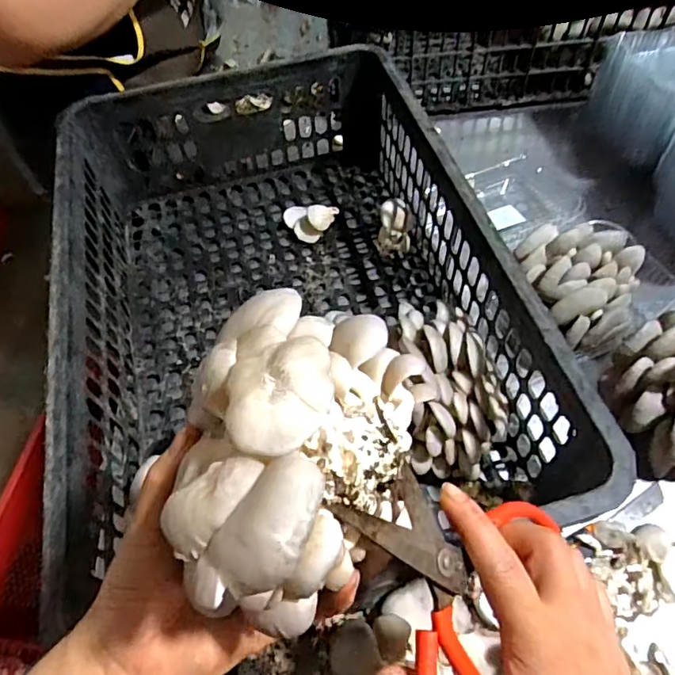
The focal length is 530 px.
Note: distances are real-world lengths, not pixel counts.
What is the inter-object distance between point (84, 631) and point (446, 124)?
0.828 m

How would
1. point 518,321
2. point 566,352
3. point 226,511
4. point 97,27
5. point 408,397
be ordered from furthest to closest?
1. point 97,27
2. point 518,321
3. point 566,352
4. point 408,397
5. point 226,511

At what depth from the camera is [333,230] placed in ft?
2.330

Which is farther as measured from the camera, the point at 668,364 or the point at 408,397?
the point at 668,364

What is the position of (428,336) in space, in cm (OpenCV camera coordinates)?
(8.3, -0.1, 48.7)

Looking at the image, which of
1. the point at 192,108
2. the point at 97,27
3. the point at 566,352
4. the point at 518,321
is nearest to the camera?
the point at 566,352

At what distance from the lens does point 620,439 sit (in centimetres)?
36.1

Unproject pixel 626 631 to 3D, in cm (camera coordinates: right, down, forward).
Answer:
(23.3, 23.7, 42.7)

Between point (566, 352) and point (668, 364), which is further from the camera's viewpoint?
point (668, 364)

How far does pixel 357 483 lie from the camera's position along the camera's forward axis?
0.208 meters

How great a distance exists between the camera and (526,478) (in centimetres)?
50.2

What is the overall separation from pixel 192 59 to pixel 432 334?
0.645 m

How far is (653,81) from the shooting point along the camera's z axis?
65.6 centimetres

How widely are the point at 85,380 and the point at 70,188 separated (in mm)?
229

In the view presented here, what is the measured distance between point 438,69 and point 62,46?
0.524 meters

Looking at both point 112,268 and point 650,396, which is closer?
point 650,396

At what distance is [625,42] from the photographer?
732 millimetres

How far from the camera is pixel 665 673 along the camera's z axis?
1.346 feet

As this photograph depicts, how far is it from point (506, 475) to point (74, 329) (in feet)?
1.380

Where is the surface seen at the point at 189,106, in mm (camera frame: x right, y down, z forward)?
(-188, -294, 676)

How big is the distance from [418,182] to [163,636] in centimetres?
52.4

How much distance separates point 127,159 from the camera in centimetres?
69.3

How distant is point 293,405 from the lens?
0.185 m
